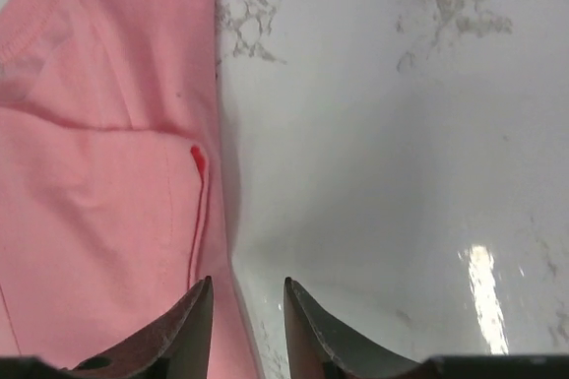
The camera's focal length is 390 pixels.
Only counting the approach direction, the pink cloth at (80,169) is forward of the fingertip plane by seven centimetres.
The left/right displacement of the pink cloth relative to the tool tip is eight centimetres to the left.
